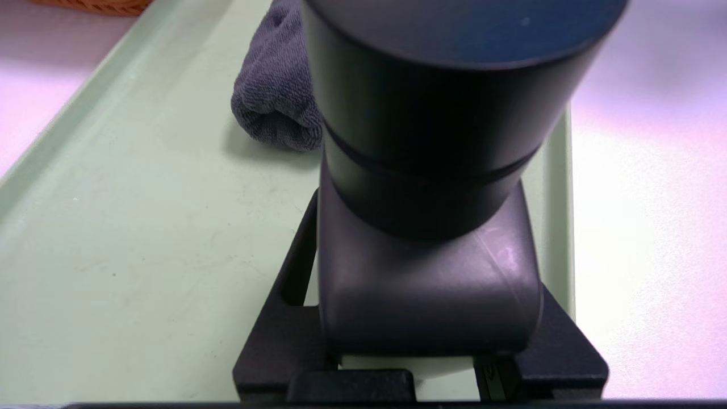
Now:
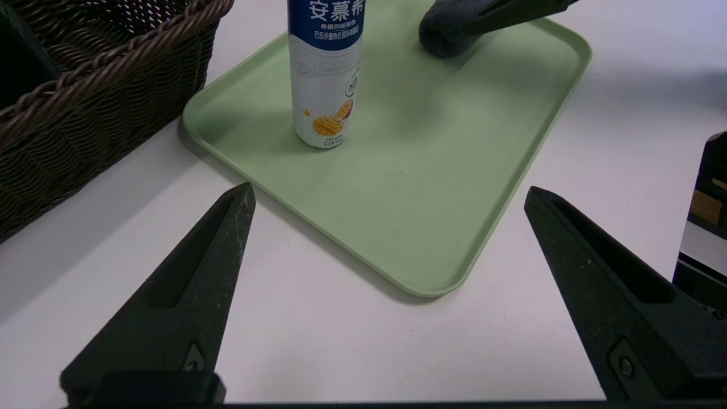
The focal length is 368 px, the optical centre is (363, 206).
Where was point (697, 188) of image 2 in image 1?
out of view
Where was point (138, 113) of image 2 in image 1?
out of view
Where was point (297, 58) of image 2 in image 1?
out of view
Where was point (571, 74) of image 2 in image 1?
hidden
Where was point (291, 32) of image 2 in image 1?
out of view
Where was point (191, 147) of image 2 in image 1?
out of view
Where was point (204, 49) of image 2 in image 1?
out of view
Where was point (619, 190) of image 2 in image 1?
out of view
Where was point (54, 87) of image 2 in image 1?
out of view
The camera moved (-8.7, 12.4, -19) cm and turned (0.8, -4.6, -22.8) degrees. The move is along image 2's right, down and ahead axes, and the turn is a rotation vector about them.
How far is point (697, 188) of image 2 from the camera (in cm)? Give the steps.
Same point in image 1: out of view, so can't triangulate
Depth by eye ≈ 48.9 cm
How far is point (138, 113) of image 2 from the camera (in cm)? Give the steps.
Same point in image 1: out of view, so can't triangulate
Depth by eye ≈ 27.0 cm
